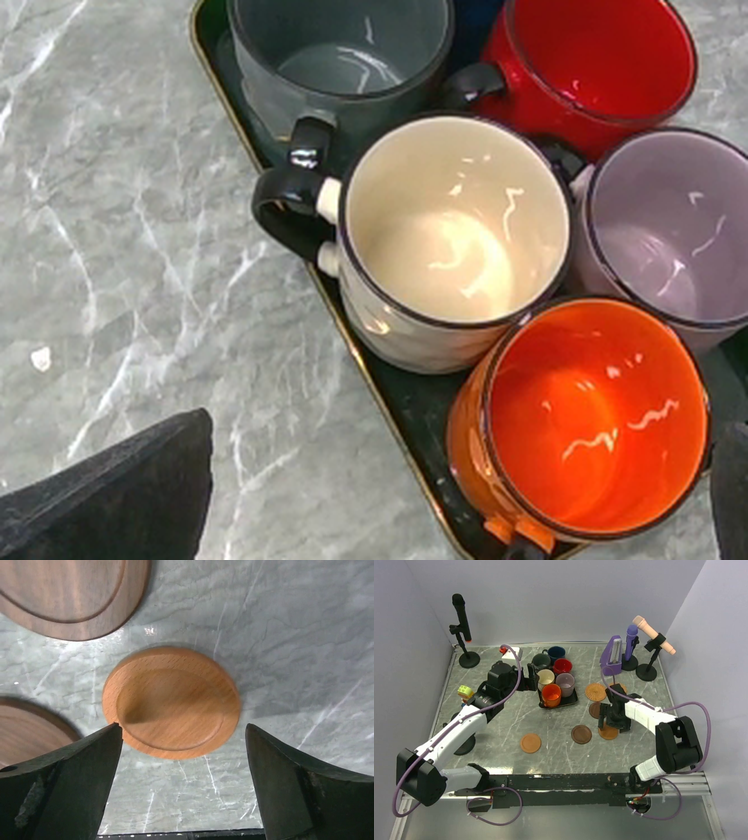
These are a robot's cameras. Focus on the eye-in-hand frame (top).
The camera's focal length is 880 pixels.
Along the tool's pointing axis, how far past the tip is the black tray seen at (391,393)?
A: 0.084 metres
B: 0.438 metres
C: 0.146 metres
D: 0.253 metres
C

Which direction, left or right, aligns the end effector with the black tray seen at (391,393)?
A: right
B: left
B

